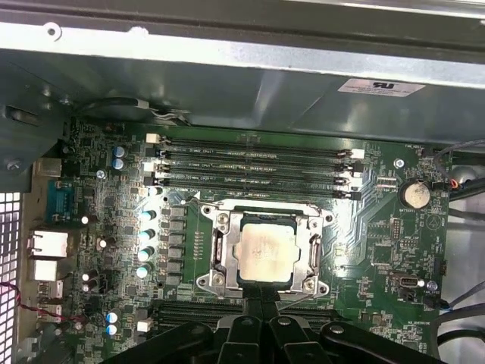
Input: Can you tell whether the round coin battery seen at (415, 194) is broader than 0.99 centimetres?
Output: yes
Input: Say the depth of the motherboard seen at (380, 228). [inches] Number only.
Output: 9.3
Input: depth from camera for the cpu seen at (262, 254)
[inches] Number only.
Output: 8.9
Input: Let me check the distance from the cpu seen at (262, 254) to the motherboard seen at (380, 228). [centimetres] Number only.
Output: 9.6
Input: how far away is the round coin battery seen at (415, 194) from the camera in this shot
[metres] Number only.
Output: 0.230
